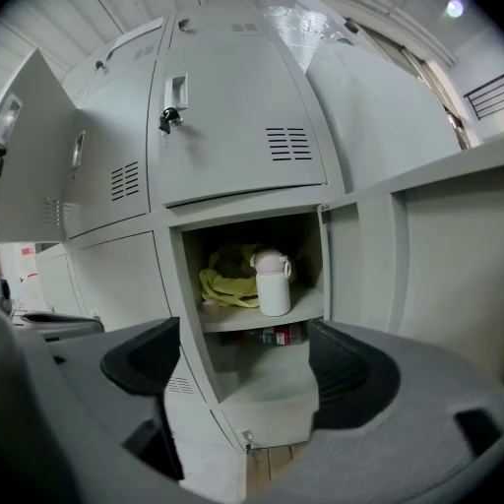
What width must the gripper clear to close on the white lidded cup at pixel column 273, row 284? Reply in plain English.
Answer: roughly 7.1 centimeters
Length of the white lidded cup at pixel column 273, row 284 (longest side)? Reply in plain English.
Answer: It measures roughly 14.3 centimeters.
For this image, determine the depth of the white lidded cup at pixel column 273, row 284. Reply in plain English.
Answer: The depth is 28.9 centimeters.
